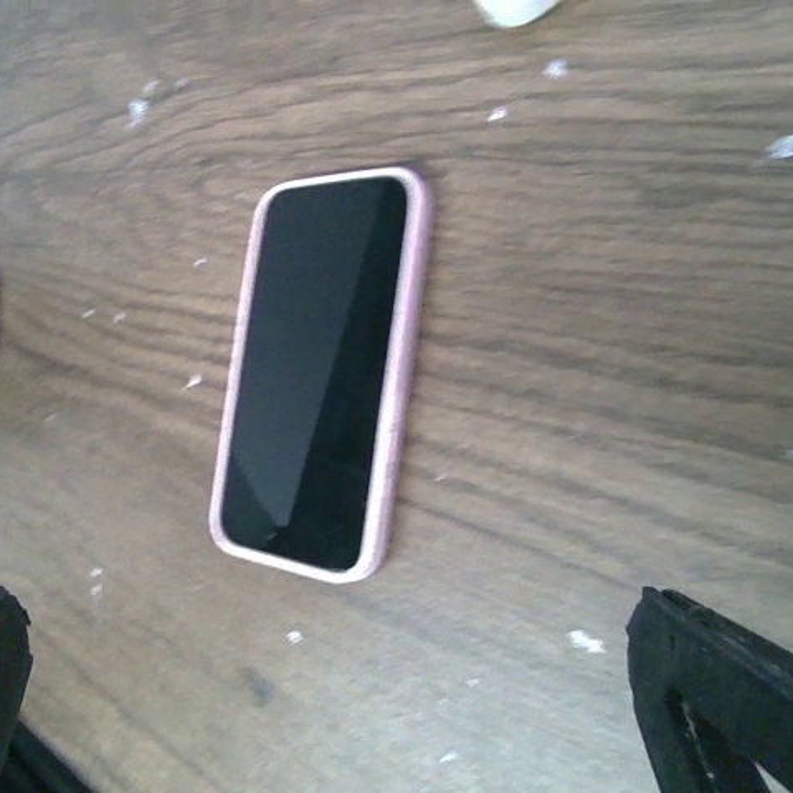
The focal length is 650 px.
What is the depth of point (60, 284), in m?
0.368
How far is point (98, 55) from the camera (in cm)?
38.0
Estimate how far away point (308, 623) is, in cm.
24.3
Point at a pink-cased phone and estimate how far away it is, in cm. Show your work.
Position in the image: (417, 213)
Edges: (292, 572), (348, 173)
Apparent size = √((348 − 292)² + (572 − 173)²) = 403 px
Real size ≈ 15.2 cm
Depth = focal length × real size ÷ apparent size = 650 × 15.2 ÷ 403 = 24.5 cm
